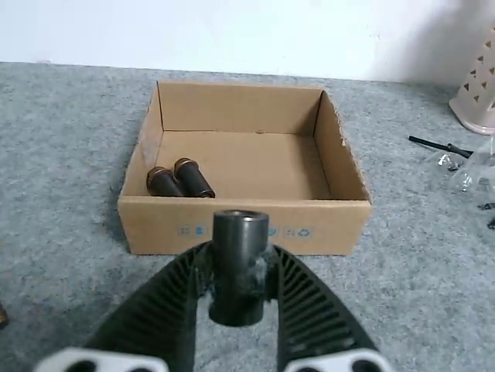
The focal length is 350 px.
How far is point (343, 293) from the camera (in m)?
0.224
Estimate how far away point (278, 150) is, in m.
0.326
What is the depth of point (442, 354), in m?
0.200
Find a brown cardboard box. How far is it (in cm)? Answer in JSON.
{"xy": [267, 145], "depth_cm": 33.1}
